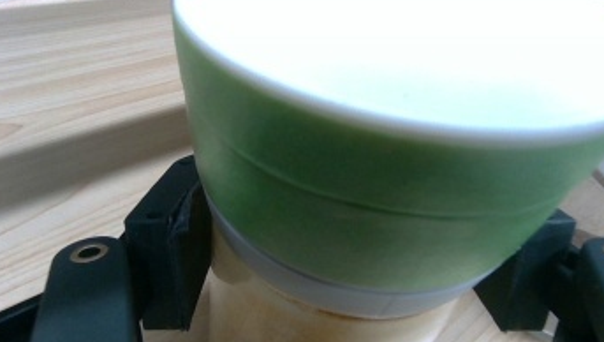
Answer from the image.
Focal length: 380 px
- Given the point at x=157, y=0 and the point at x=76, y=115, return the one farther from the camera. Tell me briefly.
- I'd go with the point at x=157, y=0.
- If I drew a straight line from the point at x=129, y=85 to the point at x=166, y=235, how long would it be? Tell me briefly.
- Roughly 159 mm in a straight line.
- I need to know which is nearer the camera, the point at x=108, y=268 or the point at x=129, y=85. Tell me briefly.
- Pretty sure it's the point at x=108, y=268.
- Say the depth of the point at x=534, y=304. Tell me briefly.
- It's 79 mm away.
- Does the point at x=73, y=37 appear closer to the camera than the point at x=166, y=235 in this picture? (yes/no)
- no
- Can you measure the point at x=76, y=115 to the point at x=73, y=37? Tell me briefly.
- It comes to 77 mm.
